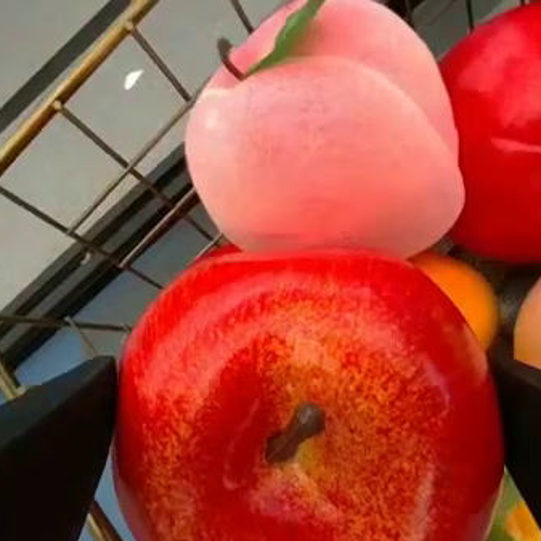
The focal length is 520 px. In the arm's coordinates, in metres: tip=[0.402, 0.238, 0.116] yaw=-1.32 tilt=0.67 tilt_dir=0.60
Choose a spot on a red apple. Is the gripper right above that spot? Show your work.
Red apple: pixel (304, 424)
Going straight down, the gripper lands at: (299, 385)
Offset right in the image: about 0.005 m
Offset up in the image: about -0.009 m
Image right, in the arm's axes = (cos(yaw), sin(yaw)) = (cos(-1.32), sin(-1.32)) = (0.248, -0.969)
Image up, in the arm's axes = (-sin(yaw), cos(yaw)) = (0.969, 0.248)
Move = offset right * image right + offset up * image up = 0.005 * (0.248, -0.969) + (-0.009) * (0.969, 0.248) = (-0.007, -0.007) m
Target = tip + move = (0.402, 0.238) + (-0.007, -0.007) = (0.395, 0.231) m
Length of the move = sqrt((-0.007)^2 + (-0.007)^2) = 0.010 m
Lined up (within 0.02 m)? 0.010 < 0.02, so yes
